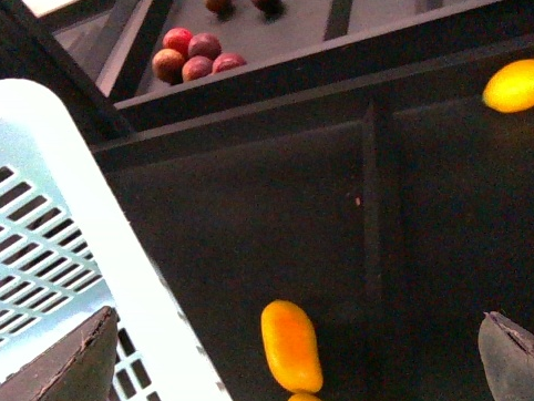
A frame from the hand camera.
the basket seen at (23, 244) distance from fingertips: 23.9 cm
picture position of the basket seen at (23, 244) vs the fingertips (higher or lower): higher
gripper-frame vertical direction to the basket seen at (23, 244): down
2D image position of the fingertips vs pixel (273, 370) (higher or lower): higher
